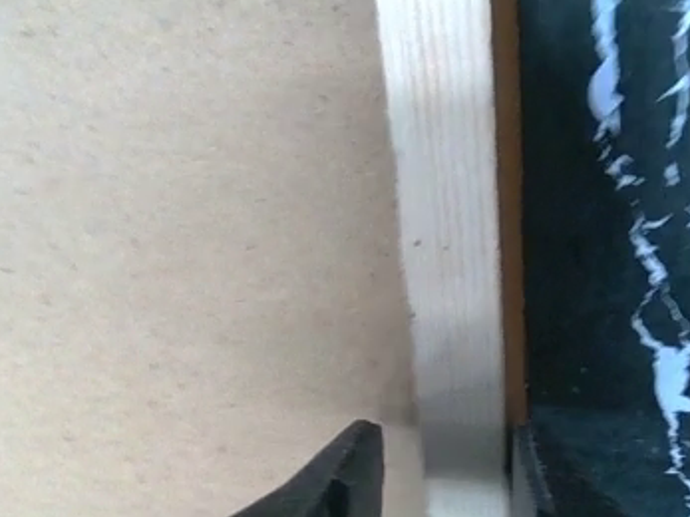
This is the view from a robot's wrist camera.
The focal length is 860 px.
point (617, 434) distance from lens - 15.5 cm
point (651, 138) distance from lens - 12.7 cm
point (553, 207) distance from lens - 13.8 cm
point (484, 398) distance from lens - 13.7 cm
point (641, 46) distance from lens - 12.2 cm
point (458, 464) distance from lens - 14.4 cm
